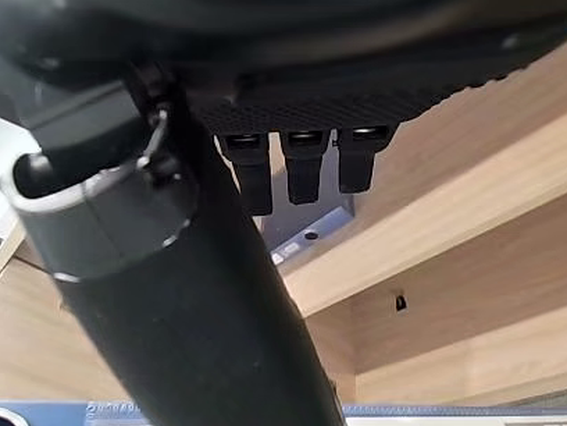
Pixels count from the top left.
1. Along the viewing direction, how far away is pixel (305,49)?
Looks like 5.1 centimeters.
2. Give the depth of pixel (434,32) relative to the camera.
5.2 centimeters or so.
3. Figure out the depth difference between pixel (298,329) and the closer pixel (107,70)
My estimate is 3.2 centimeters.
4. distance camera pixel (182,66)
It's roughly 5.2 centimeters from the lens.
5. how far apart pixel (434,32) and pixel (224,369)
It's about 5.9 centimeters.
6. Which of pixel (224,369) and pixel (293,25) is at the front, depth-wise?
It looks like pixel (293,25) is nearer.
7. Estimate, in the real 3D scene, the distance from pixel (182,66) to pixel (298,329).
Just about 5.4 centimeters.
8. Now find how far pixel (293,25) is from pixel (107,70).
About 2.3 centimeters apart.
